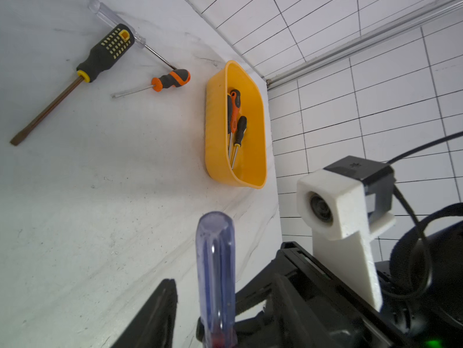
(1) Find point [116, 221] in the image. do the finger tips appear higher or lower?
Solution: lower
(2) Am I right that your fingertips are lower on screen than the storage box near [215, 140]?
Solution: yes
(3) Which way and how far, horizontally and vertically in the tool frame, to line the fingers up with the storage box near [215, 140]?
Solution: 0.002 metres to the left / 0.026 metres down
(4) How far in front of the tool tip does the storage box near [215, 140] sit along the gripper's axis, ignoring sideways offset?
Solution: 0.286 metres
